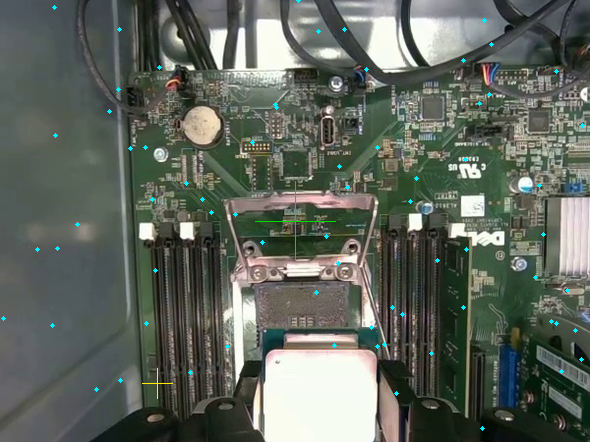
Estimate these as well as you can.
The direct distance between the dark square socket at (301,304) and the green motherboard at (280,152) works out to 8.4 cm.
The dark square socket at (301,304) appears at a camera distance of 21.1 cm.
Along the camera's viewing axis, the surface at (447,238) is 20.4 cm out.
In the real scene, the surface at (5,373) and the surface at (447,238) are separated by 19.5 cm, point to point.
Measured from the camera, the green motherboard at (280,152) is 21.4 cm away.
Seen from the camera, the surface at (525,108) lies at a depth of 21.2 cm.
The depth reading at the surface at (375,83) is 21.1 cm.
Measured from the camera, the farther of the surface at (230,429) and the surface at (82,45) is the surface at (82,45).
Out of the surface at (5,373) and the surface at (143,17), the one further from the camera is the surface at (143,17).
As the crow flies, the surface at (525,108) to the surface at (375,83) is 8.4 cm.
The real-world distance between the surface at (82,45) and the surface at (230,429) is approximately 16.6 cm.
